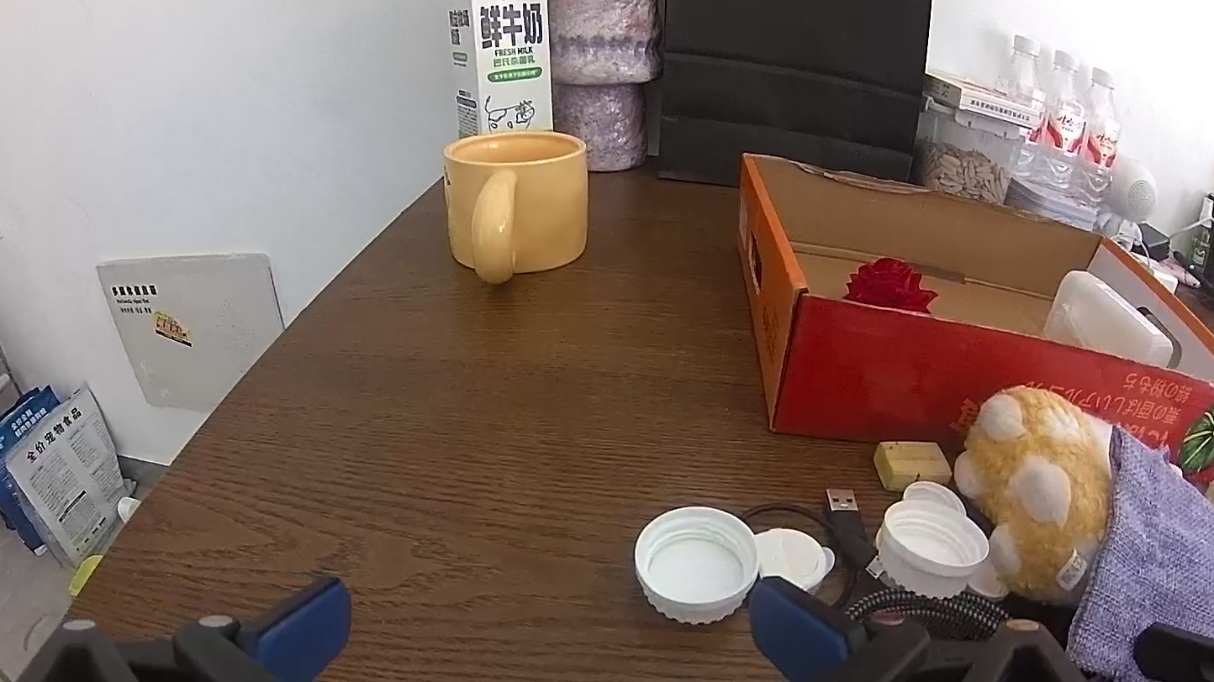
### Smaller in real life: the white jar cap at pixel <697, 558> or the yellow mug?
The white jar cap

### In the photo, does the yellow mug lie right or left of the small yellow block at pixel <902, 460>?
Left

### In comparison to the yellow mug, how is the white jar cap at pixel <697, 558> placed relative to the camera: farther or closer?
Closer

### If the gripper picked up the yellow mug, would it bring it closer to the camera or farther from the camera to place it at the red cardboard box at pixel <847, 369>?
Closer

